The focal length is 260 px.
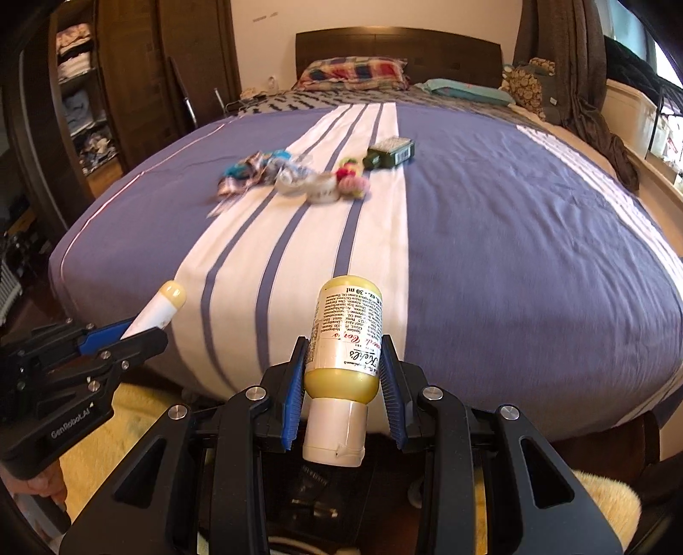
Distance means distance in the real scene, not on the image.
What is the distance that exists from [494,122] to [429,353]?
86.3cm

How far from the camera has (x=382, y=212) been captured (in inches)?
8.92

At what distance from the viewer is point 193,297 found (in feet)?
0.623

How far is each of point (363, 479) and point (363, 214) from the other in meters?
0.515

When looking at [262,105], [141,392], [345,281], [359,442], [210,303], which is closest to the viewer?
[359,442]

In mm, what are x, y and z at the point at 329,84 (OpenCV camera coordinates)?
(-65, -1151, 1219)

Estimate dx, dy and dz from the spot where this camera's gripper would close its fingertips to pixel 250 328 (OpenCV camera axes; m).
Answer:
(-0.065, -0.004, 0.047)

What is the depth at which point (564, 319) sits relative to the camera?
0.463 feet

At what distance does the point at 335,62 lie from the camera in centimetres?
118.6

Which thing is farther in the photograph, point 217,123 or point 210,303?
point 217,123

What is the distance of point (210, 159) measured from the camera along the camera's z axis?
438 mm

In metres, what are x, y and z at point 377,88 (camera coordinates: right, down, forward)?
(0.209, -1.088, 1.177)

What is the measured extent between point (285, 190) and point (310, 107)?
0.817m

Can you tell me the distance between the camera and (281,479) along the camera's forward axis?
1.418 ft

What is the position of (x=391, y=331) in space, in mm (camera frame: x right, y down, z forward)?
(31, 30, 158)

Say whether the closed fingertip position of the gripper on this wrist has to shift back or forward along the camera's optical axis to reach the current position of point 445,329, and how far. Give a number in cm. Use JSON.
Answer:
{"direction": "forward", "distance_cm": 2.5}

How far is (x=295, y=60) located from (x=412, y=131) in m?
1.741

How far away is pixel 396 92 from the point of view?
3.509ft

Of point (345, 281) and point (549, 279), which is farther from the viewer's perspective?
point (549, 279)

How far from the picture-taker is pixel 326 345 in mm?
93

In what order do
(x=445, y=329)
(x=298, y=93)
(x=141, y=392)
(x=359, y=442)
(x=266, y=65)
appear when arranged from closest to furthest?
(x=359, y=442), (x=445, y=329), (x=141, y=392), (x=298, y=93), (x=266, y=65)

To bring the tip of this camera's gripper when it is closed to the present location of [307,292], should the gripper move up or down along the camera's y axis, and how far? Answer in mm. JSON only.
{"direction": "up", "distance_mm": 30}

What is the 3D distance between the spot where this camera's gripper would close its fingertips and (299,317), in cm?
5.1

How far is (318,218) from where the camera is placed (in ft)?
0.747

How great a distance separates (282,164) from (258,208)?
7.5cm

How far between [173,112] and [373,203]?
5.670 feet

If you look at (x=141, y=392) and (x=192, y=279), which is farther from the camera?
(x=141, y=392)
